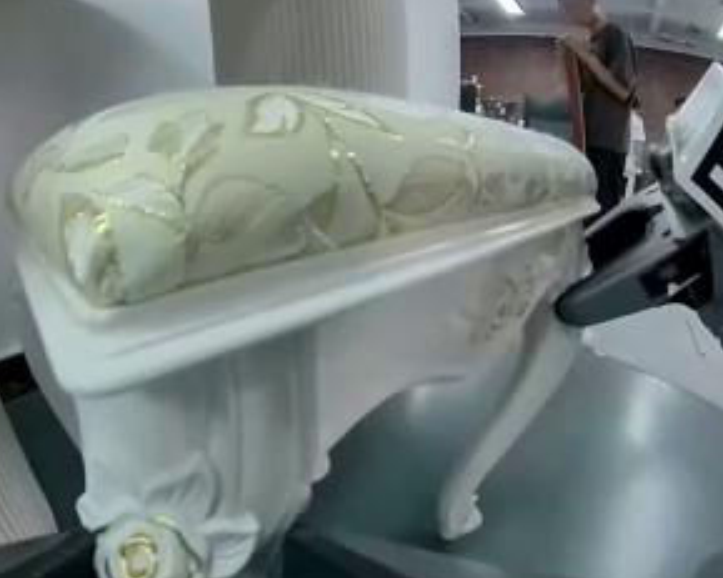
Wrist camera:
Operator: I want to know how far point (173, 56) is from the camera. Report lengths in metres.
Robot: That's 0.622 m.
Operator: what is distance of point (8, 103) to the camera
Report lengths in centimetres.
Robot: The camera is 39.2 cm from point (8, 103).
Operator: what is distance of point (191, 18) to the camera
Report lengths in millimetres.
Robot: Roughly 614 mm.
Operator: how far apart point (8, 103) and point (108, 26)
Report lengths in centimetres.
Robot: Around 22.1 cm, point to point.
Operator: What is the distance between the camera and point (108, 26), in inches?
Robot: Somewhere near 19.4 in.
